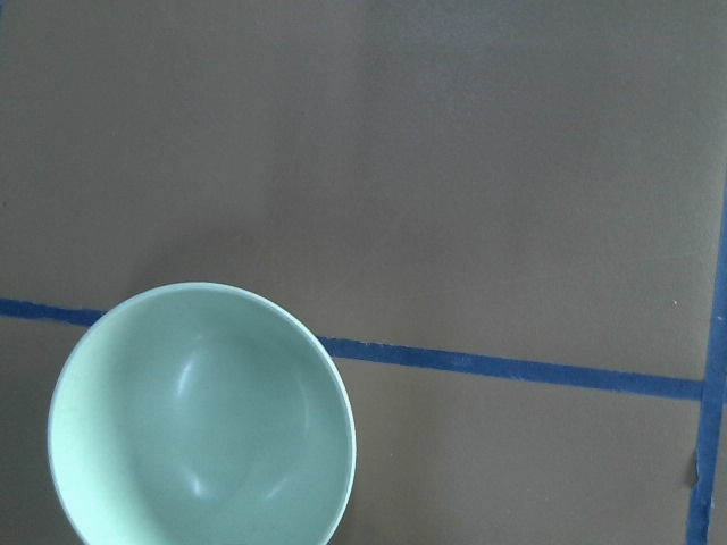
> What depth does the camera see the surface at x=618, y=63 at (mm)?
The surface at x=618, y=63 sits about 259 millimeters away.
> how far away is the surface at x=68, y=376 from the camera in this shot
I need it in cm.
22.9 centimeters or so.
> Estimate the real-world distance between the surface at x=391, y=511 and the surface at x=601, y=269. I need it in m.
Just about 0.162 meters.
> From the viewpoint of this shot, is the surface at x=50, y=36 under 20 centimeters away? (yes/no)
No
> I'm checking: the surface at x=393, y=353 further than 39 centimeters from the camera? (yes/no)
No
